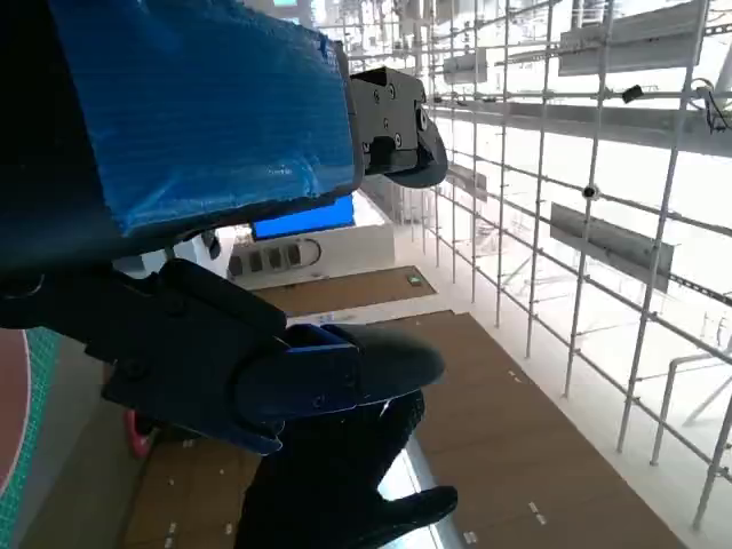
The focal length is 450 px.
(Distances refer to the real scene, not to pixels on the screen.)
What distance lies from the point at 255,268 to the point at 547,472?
3.231 metres

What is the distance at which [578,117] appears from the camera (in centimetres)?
248.1

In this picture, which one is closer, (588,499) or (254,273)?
(588,499)

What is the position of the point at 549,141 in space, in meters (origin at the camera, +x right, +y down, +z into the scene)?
(1.151, -0.848, 2.776)

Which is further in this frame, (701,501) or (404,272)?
(404,272)

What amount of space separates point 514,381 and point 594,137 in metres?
1.445

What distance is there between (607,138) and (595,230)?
51.5cm

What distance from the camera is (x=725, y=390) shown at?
220.0 centimetres

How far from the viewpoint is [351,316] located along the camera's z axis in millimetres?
3728

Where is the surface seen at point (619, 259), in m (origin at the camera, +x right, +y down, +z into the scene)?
(1.390, -0.100, 2.430)

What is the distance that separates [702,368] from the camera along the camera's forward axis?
228.0 centimetres

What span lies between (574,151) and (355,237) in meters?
2.335

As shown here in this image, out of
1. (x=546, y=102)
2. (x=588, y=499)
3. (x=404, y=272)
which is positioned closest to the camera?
(x=588, y=499)

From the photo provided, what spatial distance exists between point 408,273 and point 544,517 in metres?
2.735

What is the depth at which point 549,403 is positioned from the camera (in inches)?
98.59

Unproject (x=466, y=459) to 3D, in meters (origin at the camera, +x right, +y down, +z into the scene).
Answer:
(0.498, 0.892, 2.192)

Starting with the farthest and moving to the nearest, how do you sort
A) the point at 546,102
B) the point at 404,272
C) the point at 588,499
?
the point at 404,272, the point at 546,102, the point at 588,499

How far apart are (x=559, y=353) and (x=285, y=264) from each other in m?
2.653

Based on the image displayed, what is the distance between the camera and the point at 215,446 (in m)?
2.336

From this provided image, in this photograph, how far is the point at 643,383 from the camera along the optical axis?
8.130 feet

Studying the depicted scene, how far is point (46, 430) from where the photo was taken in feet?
5.003

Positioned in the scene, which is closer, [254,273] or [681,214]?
[681,214]

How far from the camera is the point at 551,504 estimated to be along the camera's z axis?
75.78 inches
